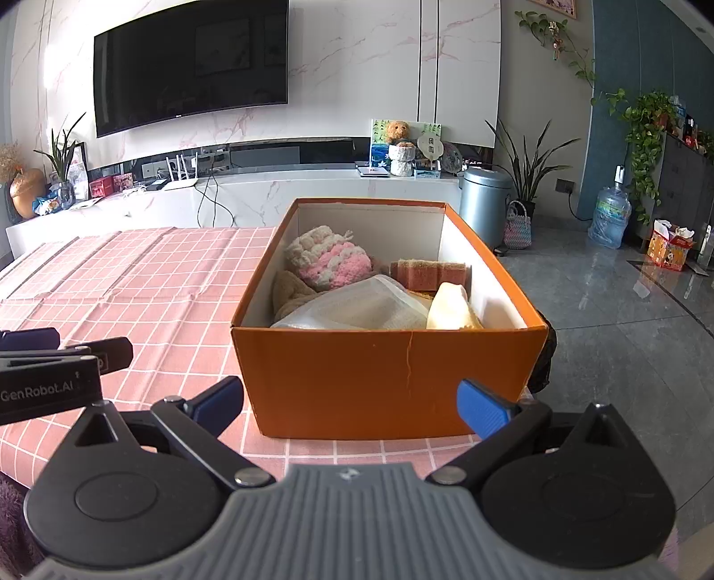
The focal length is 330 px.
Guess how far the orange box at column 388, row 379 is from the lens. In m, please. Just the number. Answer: 0.222
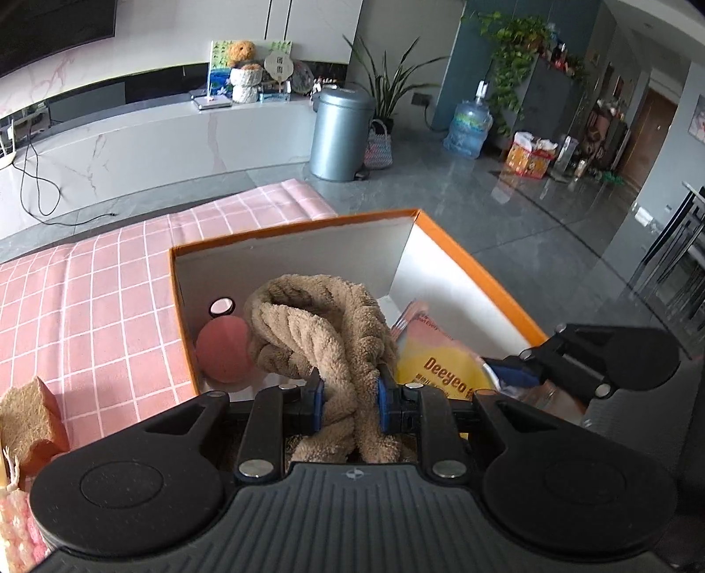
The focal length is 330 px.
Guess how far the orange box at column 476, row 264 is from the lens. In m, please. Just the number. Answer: 0.250
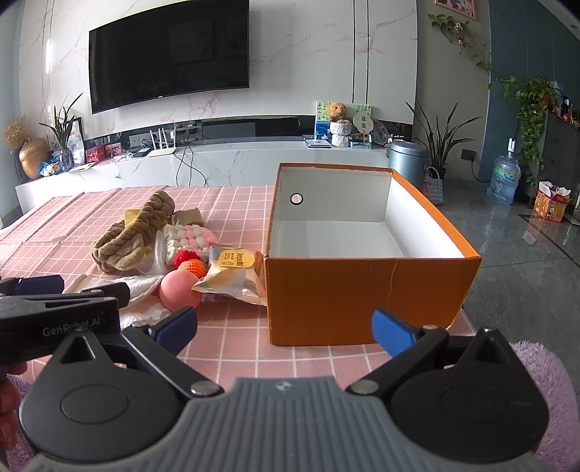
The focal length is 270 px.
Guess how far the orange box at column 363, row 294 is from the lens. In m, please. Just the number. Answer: 0.241
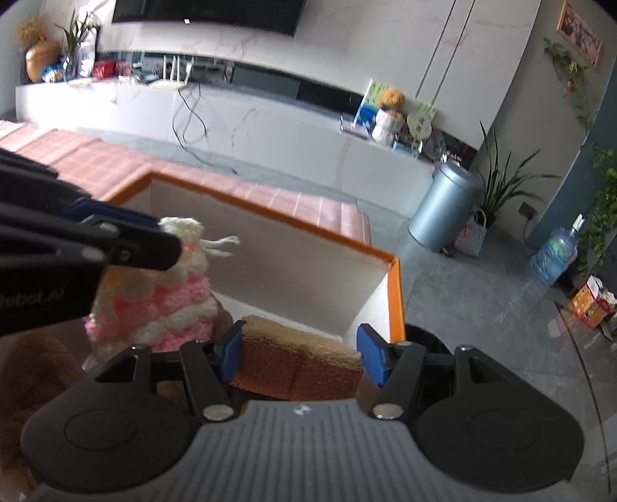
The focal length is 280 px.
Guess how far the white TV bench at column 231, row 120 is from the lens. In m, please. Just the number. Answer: 1.290
